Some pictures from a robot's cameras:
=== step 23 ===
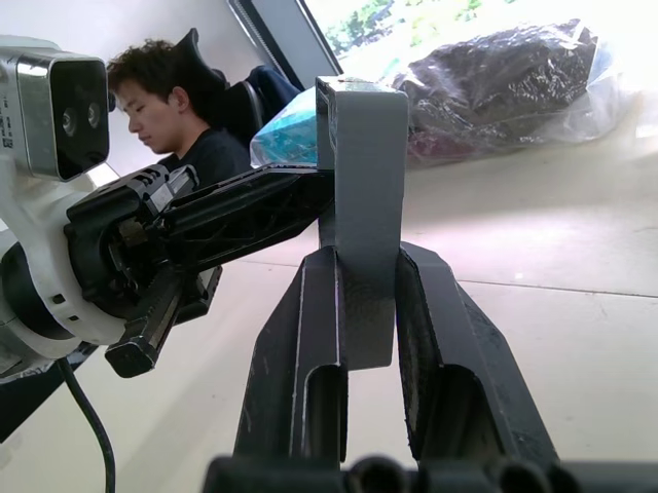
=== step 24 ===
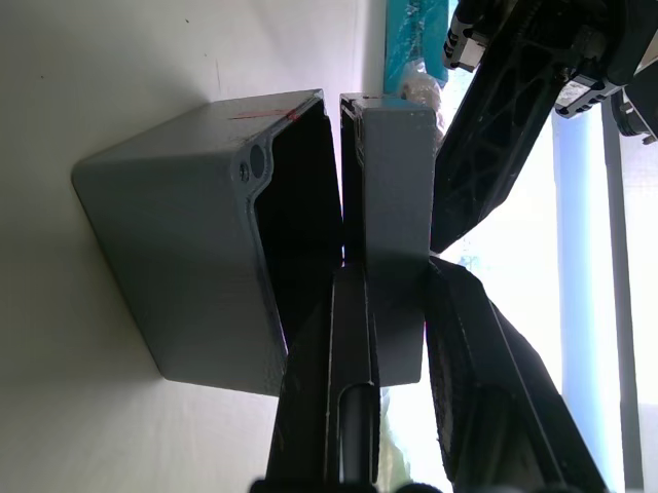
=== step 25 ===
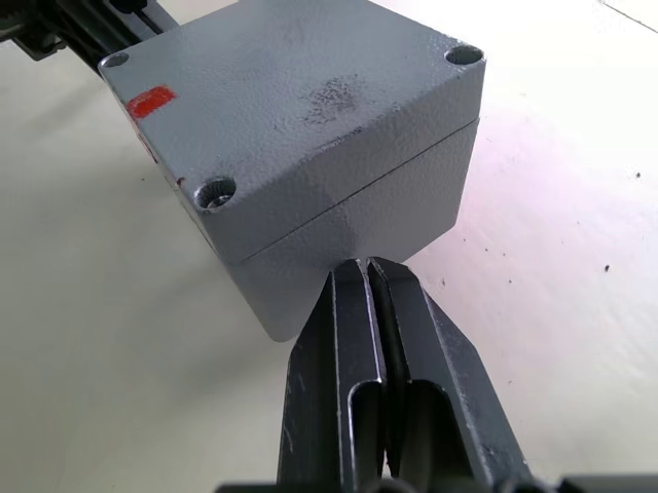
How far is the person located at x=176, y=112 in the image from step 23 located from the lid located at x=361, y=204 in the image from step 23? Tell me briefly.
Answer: 1028 mm
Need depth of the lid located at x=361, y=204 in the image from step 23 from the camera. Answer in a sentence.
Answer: I'd estimate 91 mm.
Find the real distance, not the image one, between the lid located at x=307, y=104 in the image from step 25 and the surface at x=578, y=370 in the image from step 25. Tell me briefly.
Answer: 110 mm or so.
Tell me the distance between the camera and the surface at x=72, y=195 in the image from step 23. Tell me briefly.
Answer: 159 mm or so.
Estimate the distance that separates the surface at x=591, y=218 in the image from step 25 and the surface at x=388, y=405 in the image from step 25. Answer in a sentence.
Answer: It comes to 122 mm.
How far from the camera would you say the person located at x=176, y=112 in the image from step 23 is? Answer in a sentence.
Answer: It's roughly 990 mm from the lens.
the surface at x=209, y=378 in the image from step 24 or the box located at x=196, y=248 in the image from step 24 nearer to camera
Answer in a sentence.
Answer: The box located at x=196, y=248 in the image from step 24 is the nearer one.
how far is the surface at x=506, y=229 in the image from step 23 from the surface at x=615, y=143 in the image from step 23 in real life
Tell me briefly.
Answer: roughly 118 mm
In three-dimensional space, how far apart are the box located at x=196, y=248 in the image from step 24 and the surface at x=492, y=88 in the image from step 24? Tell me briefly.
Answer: Estimated: 103 mm.
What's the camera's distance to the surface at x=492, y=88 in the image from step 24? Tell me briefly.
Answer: About 127 mm.
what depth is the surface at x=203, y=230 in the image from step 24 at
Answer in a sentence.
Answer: Its depth is about 86 mm.
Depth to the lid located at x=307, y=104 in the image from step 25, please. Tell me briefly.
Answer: 84 mm.
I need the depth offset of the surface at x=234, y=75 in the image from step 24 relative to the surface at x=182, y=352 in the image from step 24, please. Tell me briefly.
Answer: Roughly 55 mm farther from the camera.
